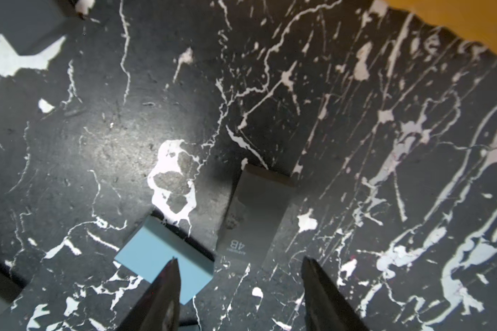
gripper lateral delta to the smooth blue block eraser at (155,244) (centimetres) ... 4.3 left
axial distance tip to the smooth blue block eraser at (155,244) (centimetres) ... 1.7
